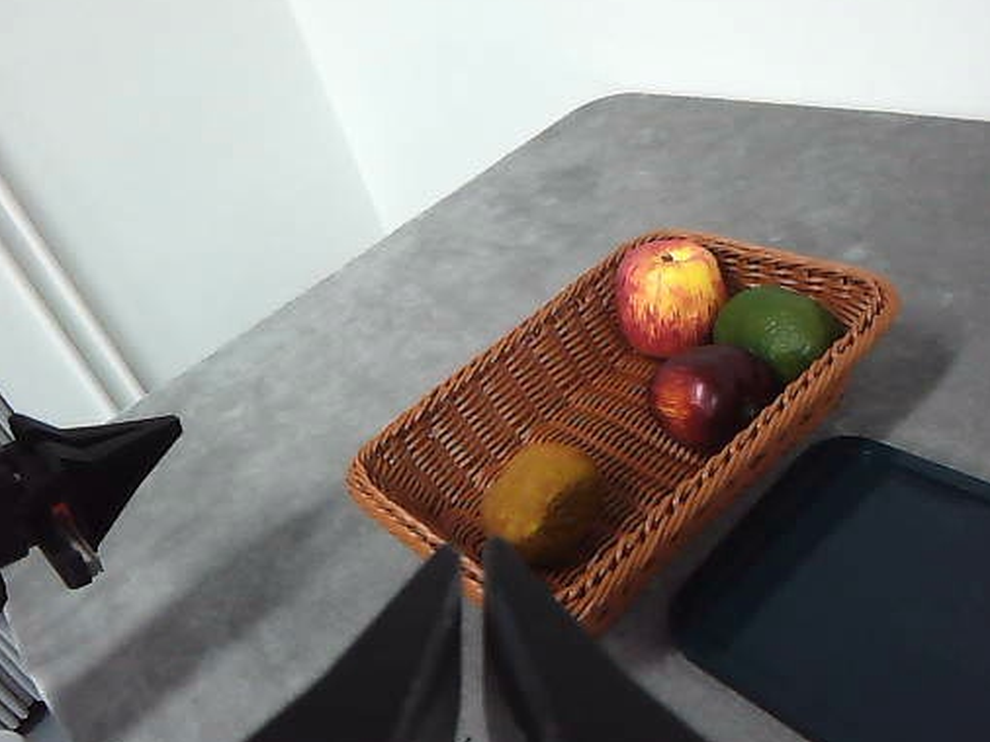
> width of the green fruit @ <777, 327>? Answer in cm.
6.3 centimeters
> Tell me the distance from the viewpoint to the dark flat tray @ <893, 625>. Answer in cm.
39.7 centimeters
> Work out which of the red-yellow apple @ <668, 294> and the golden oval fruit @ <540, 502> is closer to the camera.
the golden oval fruit
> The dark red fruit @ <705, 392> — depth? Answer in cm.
47.2 centimeters
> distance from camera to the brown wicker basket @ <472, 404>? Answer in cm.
55.5 centimeters
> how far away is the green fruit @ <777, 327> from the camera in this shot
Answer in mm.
491 millimeters
